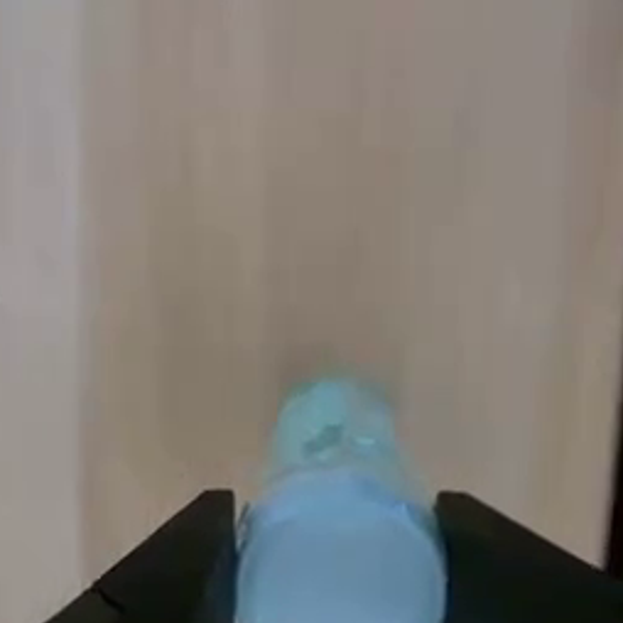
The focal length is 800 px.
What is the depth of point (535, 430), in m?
0.170
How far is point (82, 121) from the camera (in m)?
0.152
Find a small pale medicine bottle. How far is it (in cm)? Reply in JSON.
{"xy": [332, 575], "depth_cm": 9.5}
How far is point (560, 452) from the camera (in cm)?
17.1
